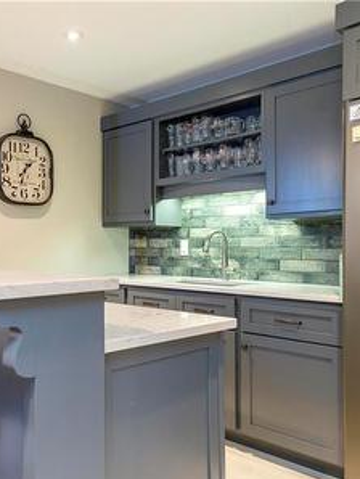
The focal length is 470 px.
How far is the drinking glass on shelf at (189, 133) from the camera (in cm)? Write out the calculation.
Edges: (190, 121), (187, 144)
Real size ≈ 16.9 cm
Size in the image = √((190 − 187)² + (144 − 121)²) = 23 px
Distance = focal length × real size ÷ size in the image = 470 × 16.9 ÷ 23 = 345.3 cm
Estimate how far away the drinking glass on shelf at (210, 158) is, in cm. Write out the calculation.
Edges: (210, 148), (209, 172)
Real size ≈ 16.6 cm
Size in the image = √((210 − 209)² + (172 − 148)²) = 24 px
Distance = focal length × real size ÷ size in the image = 470 × 16.6 ÷ 24 = 325.1 cm
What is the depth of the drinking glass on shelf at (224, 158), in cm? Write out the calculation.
Edges: (225, 144), (223, 169)
Real size ≈ 16.7 cm
Size in the image = √((225 − 223)² + (169 − 144)²) = 25 px
Distance = focal length × real size ÷ size in the image = 470 × 16.7 ÷ 25 = 314.0 cm
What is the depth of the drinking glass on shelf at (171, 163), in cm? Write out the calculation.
Edges: (171, 153), (172, 176)
Real size ≈ 17.1 cm
Size in the image = √((172 − 171)² + (176 − 153)²) = 23 px
Distance = focal length × real size ÷ size in the image = 470 × 17.1 ÷ 23 = 349.4 cm
